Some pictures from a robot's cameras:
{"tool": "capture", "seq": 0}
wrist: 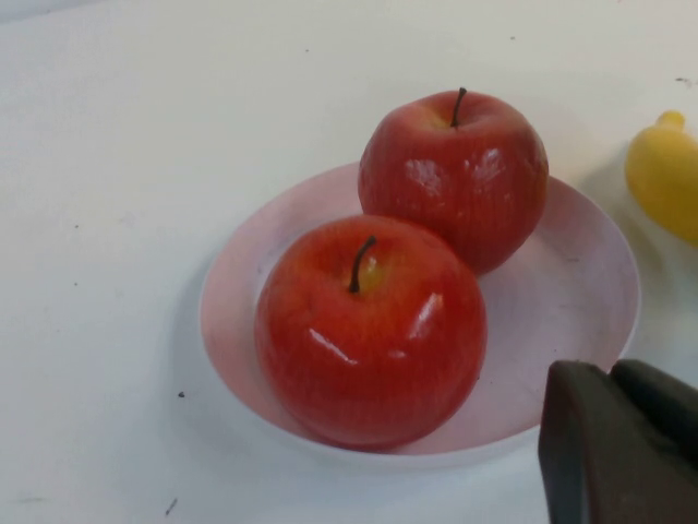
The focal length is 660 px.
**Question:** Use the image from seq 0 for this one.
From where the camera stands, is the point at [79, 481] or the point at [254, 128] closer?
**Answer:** Pretty sure it's the point at [79, 481].

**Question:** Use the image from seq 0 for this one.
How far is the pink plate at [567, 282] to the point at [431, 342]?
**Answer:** My estimate is 11.4 cm.

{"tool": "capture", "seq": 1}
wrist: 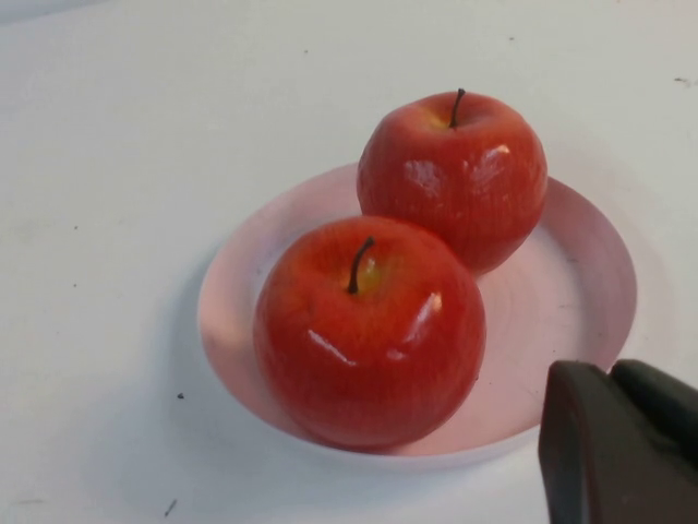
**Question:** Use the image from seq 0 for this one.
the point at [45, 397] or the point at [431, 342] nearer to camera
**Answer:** The point at [431, 342] is closer.

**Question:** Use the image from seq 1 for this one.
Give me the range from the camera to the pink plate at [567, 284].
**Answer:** Approximately 29.6 cm.

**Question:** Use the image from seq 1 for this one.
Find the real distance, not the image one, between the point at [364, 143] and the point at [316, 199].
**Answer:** approx 7.5 cm

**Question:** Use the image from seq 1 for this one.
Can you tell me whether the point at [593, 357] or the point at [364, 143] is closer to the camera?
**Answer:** The point at [593, 357] is nearer the lens.

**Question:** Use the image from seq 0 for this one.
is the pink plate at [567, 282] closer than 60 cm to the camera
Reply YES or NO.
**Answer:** YES

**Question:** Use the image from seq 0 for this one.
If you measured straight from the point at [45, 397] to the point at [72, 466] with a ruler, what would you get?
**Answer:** approx 4.3 cm

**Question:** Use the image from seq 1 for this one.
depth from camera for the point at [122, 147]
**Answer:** Its depth is about 44.2 cm.

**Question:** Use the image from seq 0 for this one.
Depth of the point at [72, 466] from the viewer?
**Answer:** Approximately 26.4 cm.

